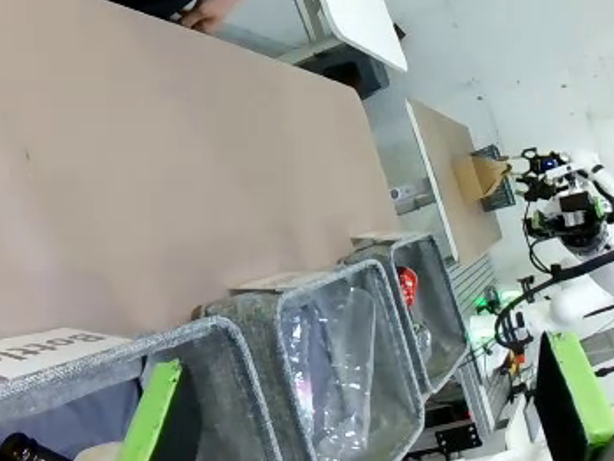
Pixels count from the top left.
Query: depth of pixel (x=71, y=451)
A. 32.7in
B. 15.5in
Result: B.
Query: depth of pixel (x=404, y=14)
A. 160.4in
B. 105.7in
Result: A.
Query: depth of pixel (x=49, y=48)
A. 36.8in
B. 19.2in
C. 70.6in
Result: B.
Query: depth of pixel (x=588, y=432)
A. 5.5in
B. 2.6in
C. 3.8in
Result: C.
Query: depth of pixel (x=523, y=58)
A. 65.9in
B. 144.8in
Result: B.
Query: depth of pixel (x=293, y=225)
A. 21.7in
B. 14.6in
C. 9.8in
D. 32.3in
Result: D.
